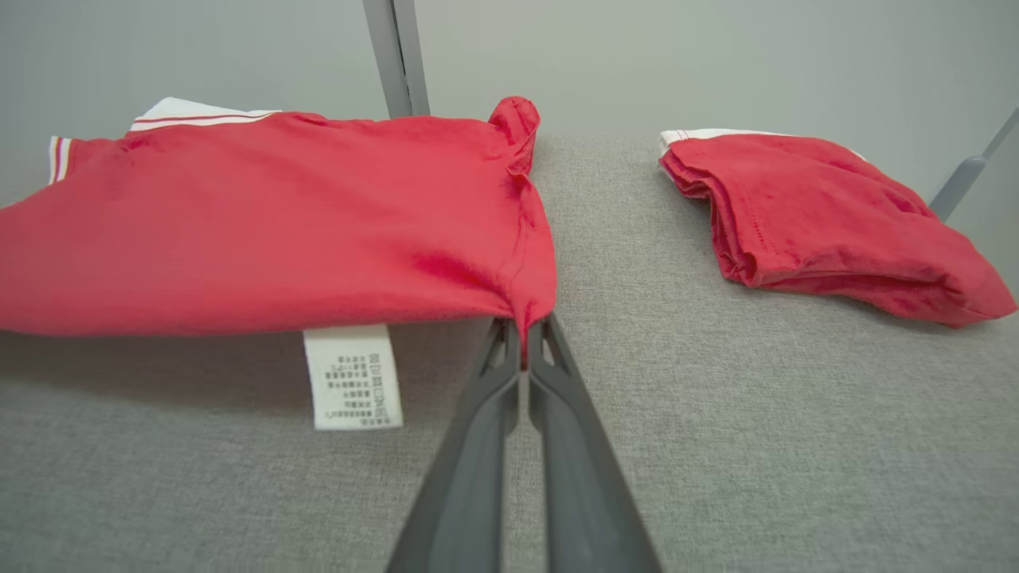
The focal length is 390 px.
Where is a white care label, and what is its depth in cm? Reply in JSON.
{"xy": [348, 351], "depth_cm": 11.1}
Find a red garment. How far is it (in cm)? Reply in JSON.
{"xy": [825, 229], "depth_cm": 20.4}
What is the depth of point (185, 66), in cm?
66.7
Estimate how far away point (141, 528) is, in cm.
13.8
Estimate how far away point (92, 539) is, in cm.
13.5
